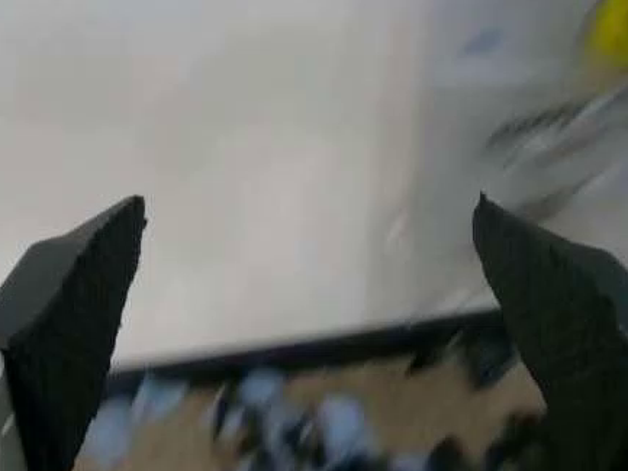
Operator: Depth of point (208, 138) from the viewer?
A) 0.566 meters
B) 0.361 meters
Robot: B
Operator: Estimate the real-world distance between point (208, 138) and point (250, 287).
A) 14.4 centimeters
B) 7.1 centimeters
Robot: A
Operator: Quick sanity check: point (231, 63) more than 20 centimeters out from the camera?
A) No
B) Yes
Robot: B
